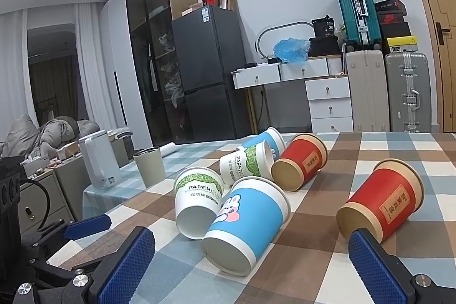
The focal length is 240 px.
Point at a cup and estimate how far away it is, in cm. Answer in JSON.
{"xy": [256, 209], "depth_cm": 21.9}
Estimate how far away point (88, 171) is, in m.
0.797
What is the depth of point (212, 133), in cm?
226.9
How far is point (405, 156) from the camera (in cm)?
38.8
